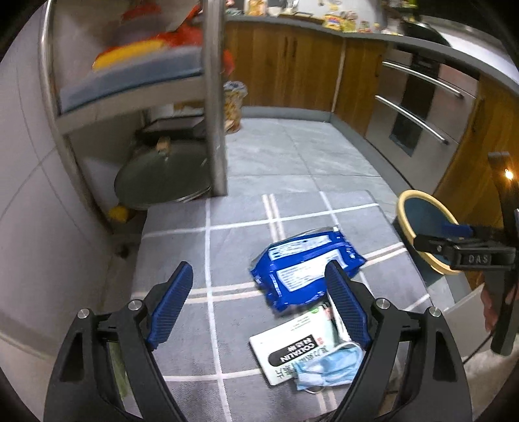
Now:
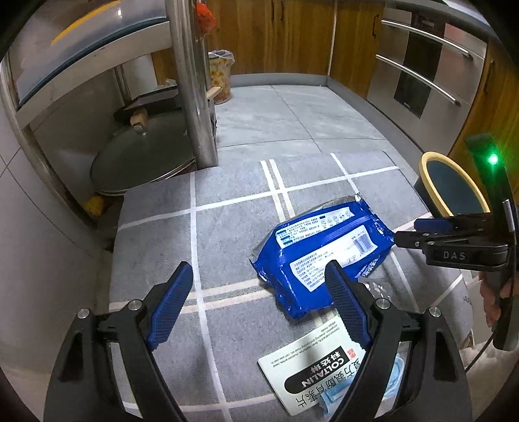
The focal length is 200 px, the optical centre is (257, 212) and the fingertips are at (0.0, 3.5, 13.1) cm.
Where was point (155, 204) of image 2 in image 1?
[176, 220]
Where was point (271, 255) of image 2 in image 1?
[264, 265]
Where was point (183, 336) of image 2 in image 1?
[194, 320]
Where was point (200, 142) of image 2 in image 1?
[217, 173]
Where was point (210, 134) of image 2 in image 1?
[224, 166]
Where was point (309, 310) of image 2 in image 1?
[289, 305]
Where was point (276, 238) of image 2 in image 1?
[269, 253]
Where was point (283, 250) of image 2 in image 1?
[272, 261]
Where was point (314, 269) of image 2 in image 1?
[295, 277]
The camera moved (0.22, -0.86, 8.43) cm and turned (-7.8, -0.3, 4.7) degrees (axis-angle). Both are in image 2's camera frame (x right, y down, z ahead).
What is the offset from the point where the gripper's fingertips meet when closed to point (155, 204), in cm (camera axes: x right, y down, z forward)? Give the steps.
Same point in image 1: (176, 220)
Lens distortion: too large to triangulate
Depth ≈ 27.0 cm
Right of the camera ≈ -15.3 cm
Down from the camera ≈ -1.3 cm
From the fingertips = (right, down, depth) - fingertips = (-15.3, -1.3, 27.0) - (0.0, 3.5, 13.1) = (-15.3, -4.8, 13.9) cm
Between the fingers? no
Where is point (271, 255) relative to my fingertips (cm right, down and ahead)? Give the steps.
Same point in image 1: (264, 265)
Lens distortion: small
Corrected for the turn = (264, 265) rotated by (7.8, 0.3, -4.7) degrees = (268, 236)
Disparity in y = 236 - 255 = -19 px
Pixels from centre = 236 - 212 = 24 px
Depth = (focal length * move down - pixels from centre * move ahead) / disparity = (200 * (-0.86) - 24 * 8.43) / (-19) = (-172 - 202.32) / (-19) = -374.32 / (-19) = 19.7 cm
Right of the camera = (x - centre x) * depth / focal length = (271 - 257) * 19.7 / 200 = 1.4 cm
Down from the camera = (y - centre y) * depth / focal length = (255 - 212) * 19.7 / 200 = 4.2 cm
From the fingertips = (right, down, depth) - fingertips = (1.4, 4.2, 19.7) - (0.0, 3.5, 13.1) = (1.4, 0.7, 6.6) cm
Between the fingers? no
